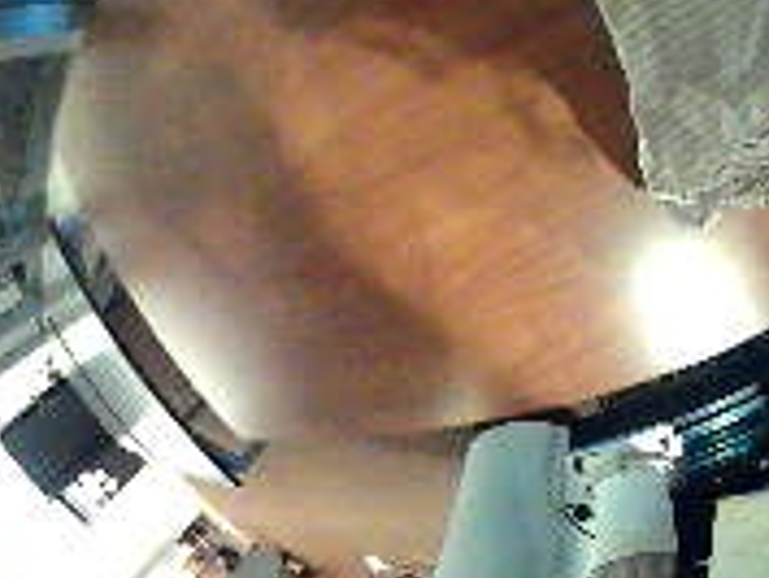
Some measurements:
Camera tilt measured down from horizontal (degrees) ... 54 deg
